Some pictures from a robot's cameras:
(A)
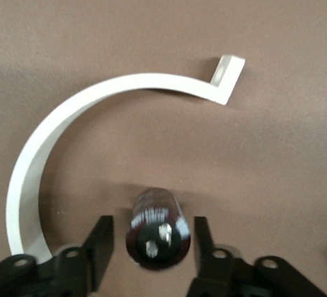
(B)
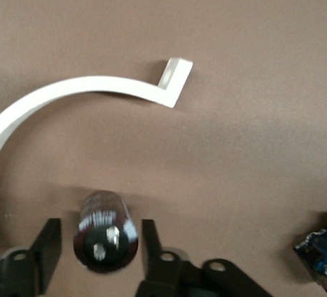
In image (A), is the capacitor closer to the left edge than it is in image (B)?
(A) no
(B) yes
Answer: A
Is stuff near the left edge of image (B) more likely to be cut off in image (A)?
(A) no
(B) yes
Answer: A
